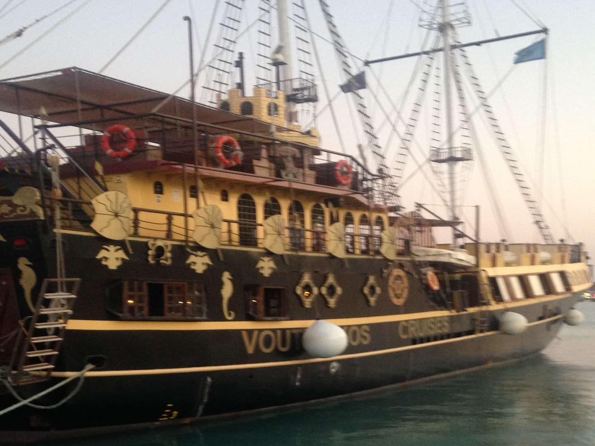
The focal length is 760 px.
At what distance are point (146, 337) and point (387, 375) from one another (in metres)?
6.83

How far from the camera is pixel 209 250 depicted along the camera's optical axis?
12720 millimetres

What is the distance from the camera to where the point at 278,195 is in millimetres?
15866

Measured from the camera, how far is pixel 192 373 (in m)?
12.2

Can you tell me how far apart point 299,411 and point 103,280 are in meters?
5.17

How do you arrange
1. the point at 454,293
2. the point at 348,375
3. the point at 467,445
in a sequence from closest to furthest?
the point at 467,445 → the point at 348,375 → the point at 454,293

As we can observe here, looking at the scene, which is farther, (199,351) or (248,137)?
(248,137)

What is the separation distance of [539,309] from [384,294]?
9168 mm

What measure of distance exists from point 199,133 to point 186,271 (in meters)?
4.42

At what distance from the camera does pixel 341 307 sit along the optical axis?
15.3m

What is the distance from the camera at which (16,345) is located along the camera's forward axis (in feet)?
34.5

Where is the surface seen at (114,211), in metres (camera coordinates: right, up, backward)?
(-2.68, 0.17, -11.10)

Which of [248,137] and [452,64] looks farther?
[452,64]

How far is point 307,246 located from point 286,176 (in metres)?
1.54

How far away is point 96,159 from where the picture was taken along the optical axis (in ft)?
45.8

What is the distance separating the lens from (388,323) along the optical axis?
54.3ft

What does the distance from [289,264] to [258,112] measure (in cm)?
624

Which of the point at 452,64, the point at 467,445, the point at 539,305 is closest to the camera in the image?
the point at 467,445

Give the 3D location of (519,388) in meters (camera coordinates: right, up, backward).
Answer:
(5.39, -4.02, -18.45)

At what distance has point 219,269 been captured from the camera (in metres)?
12.8

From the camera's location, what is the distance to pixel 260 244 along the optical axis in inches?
595

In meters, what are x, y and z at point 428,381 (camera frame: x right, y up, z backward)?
(3.21, -3.88, -18.58)
